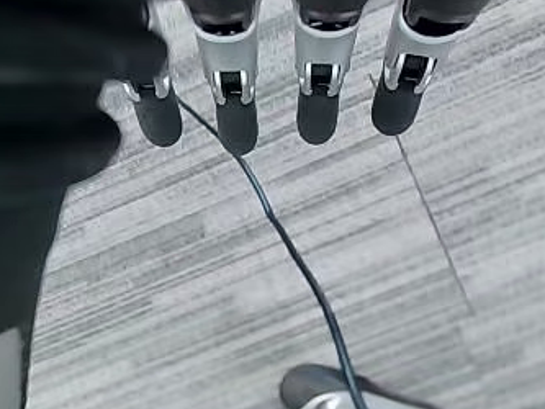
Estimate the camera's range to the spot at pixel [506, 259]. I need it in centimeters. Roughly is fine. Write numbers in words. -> Fifty-six centimetres.
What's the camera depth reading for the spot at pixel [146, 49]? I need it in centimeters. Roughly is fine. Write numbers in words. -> Seven centimetres.
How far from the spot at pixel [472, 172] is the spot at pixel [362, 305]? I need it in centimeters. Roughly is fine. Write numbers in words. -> Eighteen centimetres.
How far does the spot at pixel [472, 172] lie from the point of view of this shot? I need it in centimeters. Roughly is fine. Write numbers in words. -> Fifty-seven centimetres.
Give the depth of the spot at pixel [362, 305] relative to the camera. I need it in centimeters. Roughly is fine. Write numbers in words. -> Fifty-six centimetres.
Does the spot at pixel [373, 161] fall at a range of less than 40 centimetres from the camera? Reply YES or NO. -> NO.
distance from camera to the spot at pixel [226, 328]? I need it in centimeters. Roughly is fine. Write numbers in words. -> Fifty-six centimetres.
